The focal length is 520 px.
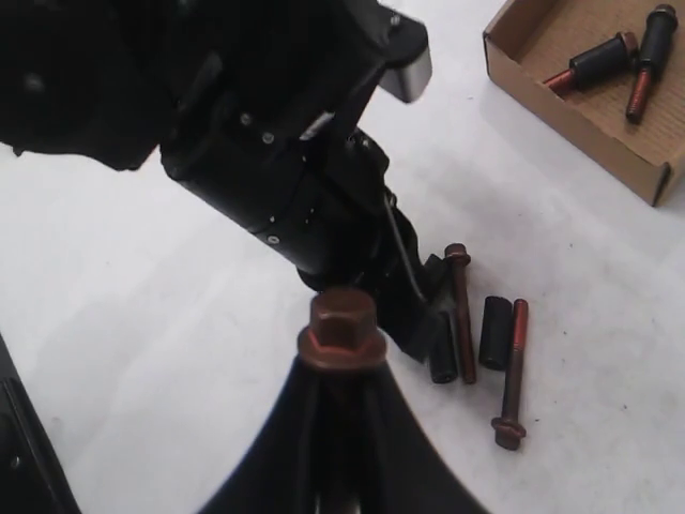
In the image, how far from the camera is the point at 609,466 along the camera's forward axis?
28.4 centimetres

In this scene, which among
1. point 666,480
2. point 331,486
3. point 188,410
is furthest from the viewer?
point 188,410

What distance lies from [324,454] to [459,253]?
0.840 feet

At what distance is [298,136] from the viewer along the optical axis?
0.705ft

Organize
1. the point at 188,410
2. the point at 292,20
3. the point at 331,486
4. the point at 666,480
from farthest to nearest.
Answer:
the point at 188,410 → the point at 666,480 → the point at 292,20 → the point at 331,486

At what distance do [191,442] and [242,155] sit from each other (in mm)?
239

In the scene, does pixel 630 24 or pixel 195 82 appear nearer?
pixel 195 82

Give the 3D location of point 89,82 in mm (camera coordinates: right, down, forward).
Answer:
(-79, -47, 167)

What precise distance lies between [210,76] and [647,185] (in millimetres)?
259

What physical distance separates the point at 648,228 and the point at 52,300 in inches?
18.28

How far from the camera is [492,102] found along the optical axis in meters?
0.40

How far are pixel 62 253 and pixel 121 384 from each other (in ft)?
0.50

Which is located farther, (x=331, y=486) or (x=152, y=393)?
(x=152, y=393)

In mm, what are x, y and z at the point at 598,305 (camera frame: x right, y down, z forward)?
(146, 41, 314)

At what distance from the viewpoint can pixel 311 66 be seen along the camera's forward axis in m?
0.19

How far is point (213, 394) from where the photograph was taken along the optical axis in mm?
375

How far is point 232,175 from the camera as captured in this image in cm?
21.7

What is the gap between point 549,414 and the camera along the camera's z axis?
0.990 ft

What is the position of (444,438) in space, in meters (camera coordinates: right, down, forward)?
(0.056, 0.118, 0.314)

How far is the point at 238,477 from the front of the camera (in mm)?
81

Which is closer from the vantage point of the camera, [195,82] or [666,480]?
[195,82]

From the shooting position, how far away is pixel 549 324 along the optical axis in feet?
1.05

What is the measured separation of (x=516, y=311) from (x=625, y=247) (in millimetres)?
74
